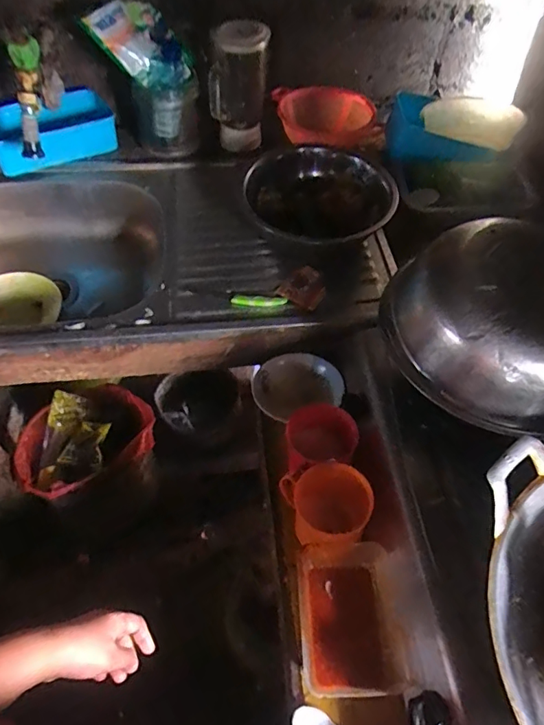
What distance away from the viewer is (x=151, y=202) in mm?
1114

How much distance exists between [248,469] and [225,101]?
3.214 feet

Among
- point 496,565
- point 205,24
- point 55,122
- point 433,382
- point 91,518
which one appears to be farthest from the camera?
point 91,518

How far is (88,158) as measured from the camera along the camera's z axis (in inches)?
43.74

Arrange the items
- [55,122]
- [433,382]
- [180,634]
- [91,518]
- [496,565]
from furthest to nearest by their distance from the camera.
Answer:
[91,518], [180,634], [55,122], [433,382], [496,565]

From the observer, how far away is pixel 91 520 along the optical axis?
4.748 ft

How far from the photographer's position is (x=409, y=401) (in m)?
0.747

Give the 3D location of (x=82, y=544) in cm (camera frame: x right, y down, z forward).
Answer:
(-55.2, 52.8, 142.3)

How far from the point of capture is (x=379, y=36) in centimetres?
112.2

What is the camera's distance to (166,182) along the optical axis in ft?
3.640

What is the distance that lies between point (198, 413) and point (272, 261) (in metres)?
0.666

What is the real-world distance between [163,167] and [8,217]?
395 mm

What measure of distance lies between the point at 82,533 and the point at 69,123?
109.8 cm

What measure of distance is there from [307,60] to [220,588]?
4.352 feet

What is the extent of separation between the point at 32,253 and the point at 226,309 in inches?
22.63

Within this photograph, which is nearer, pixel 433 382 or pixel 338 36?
pixel 433 382

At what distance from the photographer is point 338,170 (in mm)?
990

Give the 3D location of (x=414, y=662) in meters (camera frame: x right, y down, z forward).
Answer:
(0.166, 0.350, 0.570)

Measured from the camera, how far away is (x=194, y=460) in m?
1.487

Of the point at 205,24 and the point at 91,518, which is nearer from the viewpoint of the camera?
the point at 205,24

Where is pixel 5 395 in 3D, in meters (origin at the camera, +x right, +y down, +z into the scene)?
(-0.832, 0.104, 1.526)

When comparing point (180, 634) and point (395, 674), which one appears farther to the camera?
point (180, 634)

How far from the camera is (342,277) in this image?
918 mm
